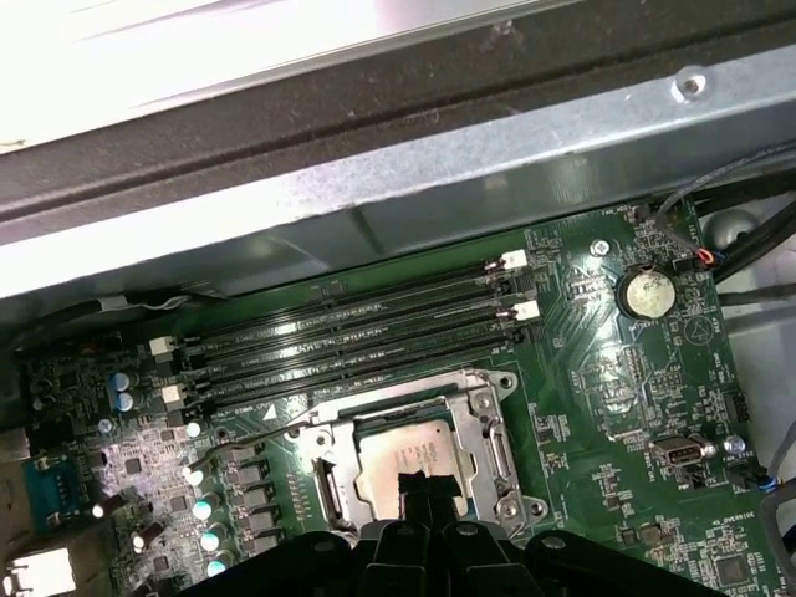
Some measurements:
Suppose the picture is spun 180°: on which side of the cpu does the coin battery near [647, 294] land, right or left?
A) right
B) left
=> B)
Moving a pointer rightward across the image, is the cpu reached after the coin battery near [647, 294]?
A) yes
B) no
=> B)
